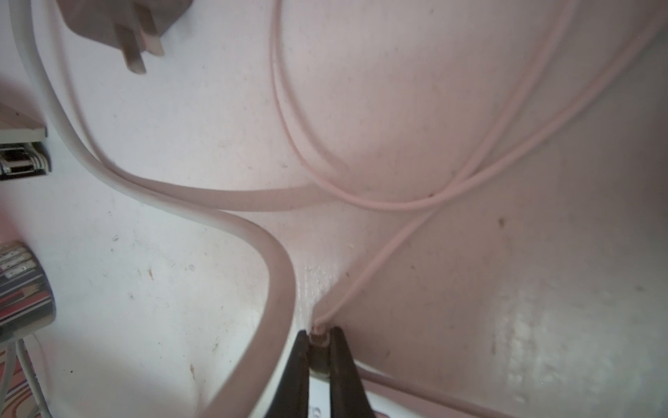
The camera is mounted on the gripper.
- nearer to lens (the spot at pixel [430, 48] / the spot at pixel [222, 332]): spot at pixel [430, 48]
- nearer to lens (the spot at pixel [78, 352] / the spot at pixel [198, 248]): spot at pixel [198, 248]
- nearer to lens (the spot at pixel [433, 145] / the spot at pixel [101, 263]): spot at pixel [433, 145]
